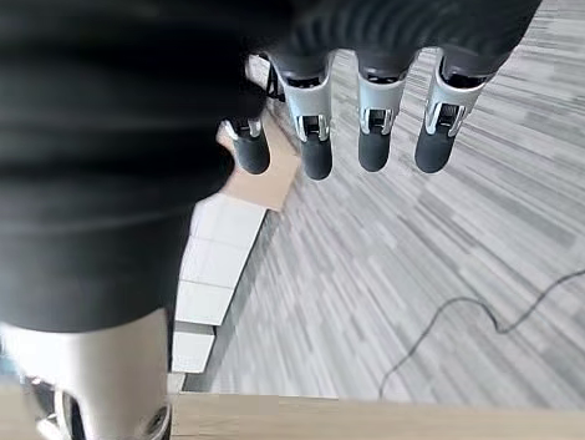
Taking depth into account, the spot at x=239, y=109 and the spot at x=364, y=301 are 1415 millimeters apart.
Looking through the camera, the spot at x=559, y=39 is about 973 millimeters away.
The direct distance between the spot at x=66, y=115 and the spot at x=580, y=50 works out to 1167 millimeters.
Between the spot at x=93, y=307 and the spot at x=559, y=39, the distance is 1223 millimeters.
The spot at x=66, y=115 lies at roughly 49 millimeters from the camera.
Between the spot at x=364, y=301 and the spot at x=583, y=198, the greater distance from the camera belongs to the spot at x=364, y=301.
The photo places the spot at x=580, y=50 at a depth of 914 millimeters.
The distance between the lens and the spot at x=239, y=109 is 65 millimeters.
